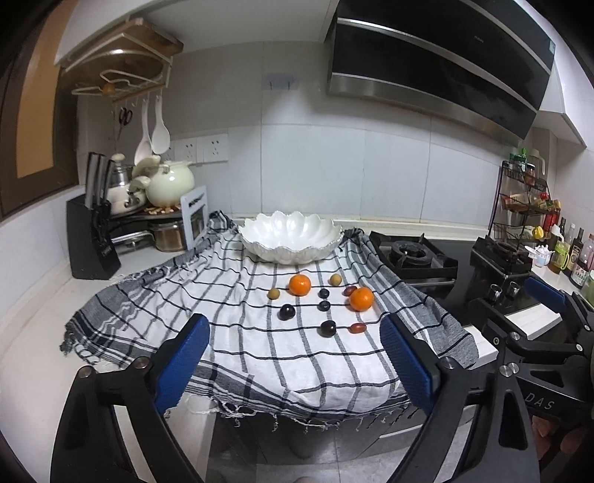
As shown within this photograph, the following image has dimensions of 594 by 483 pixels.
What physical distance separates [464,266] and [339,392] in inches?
22.46

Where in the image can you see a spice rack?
(527, 208)

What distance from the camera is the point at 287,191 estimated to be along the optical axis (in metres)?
0.734

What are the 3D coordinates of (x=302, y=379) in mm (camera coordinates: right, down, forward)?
(11, 174, 277)

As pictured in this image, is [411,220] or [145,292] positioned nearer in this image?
[145,292]

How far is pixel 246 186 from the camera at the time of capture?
2.367 feet

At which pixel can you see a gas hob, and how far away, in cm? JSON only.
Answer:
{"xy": [412, 256], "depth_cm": 51.2}

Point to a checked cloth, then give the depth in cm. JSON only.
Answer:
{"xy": [238, 297], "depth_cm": 43.5}

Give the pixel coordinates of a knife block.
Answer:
(93, 242)

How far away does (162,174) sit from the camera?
1.756 feet

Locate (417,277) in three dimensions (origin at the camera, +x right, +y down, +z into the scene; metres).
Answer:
(0.281, 0.057, 0.464)

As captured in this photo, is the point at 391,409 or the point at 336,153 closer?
the point at 391,409

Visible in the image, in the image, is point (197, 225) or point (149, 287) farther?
point (197, 225)

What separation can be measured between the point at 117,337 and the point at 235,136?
0.642 metres

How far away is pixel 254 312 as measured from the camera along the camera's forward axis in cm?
40.4

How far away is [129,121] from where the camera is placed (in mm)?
491

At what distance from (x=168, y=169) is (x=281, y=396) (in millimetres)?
604

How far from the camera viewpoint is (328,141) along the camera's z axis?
0.661 meters

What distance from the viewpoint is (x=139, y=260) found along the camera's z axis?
1.858 ft

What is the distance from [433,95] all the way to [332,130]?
13.96 inches

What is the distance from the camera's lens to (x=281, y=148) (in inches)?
26.38

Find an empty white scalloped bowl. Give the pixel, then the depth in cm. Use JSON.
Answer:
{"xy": [290, 238], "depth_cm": 70.3}
